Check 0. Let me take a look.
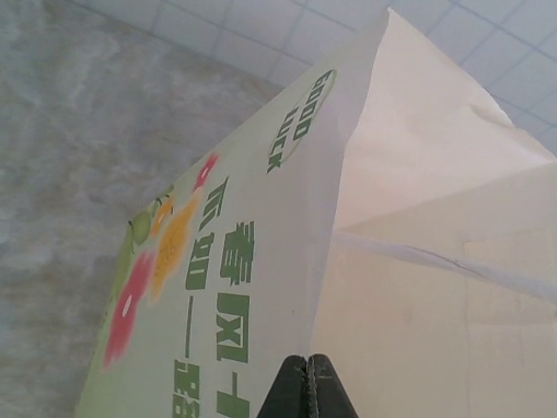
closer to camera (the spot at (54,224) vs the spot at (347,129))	the spot at (347,129)
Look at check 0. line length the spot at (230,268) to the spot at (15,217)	31.9 cm
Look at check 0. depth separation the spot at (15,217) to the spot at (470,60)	15.7 cm
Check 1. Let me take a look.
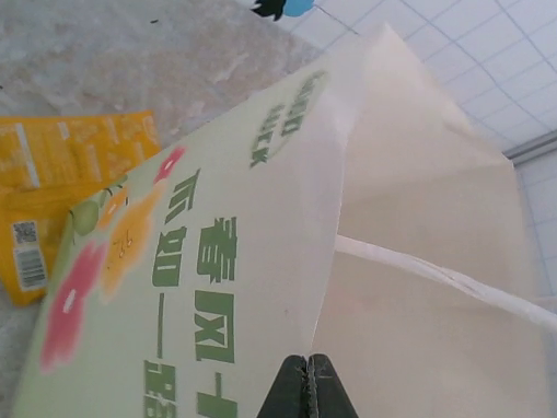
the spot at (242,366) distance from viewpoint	11.8 cm
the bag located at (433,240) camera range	24.8 cm
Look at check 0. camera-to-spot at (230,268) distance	13.8 cm
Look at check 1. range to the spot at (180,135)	42.6 cm
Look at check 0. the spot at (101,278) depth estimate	38.3 cm
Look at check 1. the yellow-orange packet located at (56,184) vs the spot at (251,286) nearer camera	the spot at (251,286)
